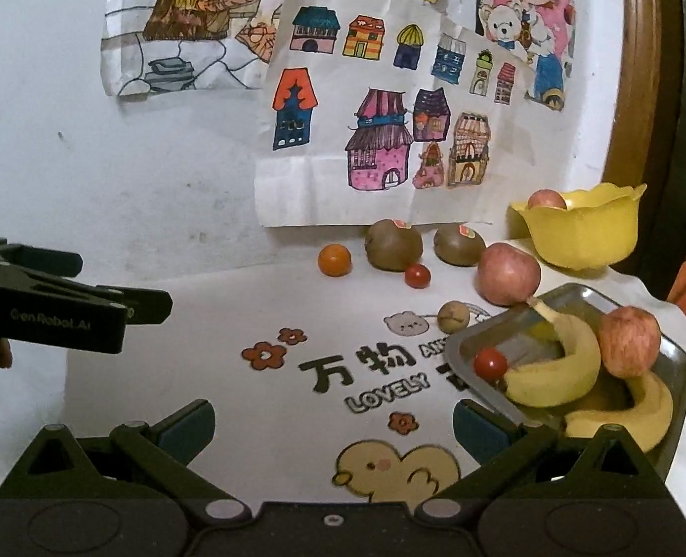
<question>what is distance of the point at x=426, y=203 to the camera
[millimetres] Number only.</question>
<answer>432</answer>
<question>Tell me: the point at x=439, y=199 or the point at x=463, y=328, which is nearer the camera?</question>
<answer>point at x=463, y=328</answer>
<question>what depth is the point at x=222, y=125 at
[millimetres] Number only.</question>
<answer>294</answer>
